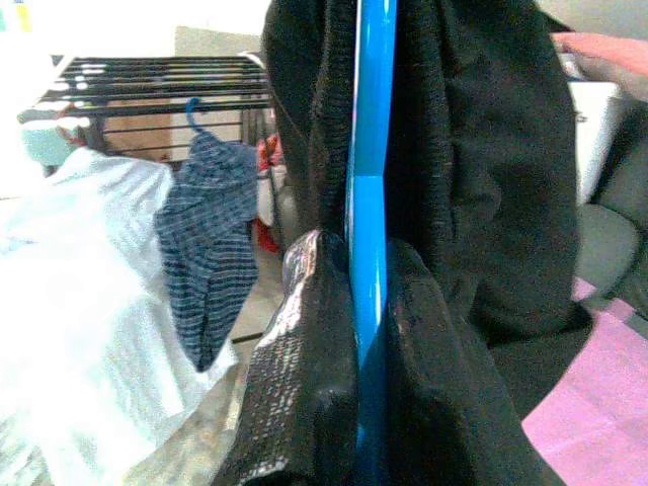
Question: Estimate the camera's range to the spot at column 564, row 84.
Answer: About 4.9 inches.

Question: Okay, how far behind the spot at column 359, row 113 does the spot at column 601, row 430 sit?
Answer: About 19.0 inches.

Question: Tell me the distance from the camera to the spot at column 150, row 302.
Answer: About 30.5 inches.

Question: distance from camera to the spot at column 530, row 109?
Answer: About 4.7 inches.

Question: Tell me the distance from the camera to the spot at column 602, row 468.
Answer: About 20.3 inches.

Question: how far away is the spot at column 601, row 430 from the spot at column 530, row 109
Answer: About 24.5 inches.

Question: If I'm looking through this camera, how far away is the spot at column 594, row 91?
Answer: About 31.5 inches.

